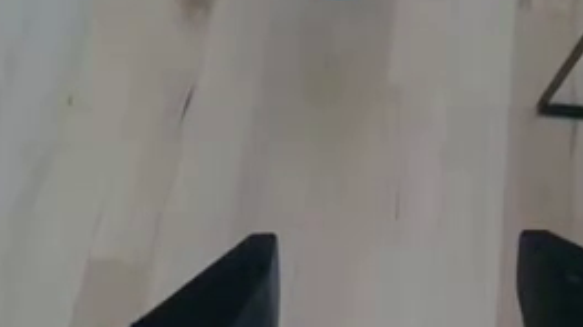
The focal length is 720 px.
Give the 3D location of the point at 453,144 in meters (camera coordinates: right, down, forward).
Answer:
(0.119, -0.014, 0.517)

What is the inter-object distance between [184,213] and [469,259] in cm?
20.2

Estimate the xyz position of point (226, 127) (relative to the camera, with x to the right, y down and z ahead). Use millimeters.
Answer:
(-48, -27, 533)

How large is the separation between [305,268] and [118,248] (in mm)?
132

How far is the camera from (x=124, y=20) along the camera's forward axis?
0.570 m

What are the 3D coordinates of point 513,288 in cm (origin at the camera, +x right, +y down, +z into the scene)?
(15.1, 8.5, 47.8)

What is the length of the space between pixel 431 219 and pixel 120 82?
25.6cm

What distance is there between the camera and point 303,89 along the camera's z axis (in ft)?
1.773

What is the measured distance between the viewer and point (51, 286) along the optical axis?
0.499 metres

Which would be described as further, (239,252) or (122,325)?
(122,325)

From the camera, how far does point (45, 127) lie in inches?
21.31

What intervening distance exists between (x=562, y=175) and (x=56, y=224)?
0.363 m

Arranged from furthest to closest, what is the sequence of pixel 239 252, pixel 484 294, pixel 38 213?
pixel 38 213 → pixel 484 294 → pixel 239 252

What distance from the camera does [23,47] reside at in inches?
22.29

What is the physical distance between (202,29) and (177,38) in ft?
0.066

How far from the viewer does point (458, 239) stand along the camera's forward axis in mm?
492

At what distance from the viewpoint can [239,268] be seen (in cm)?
9.1

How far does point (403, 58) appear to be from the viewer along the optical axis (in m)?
0.544

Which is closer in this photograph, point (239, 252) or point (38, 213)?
point (239, 252)

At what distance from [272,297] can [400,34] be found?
1.582 ft

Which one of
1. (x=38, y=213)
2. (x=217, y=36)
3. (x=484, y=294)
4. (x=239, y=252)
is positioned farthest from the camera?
(x=217, y=36)

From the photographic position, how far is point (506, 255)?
48.6cm

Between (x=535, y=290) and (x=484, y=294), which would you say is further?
(x=484, y=294)
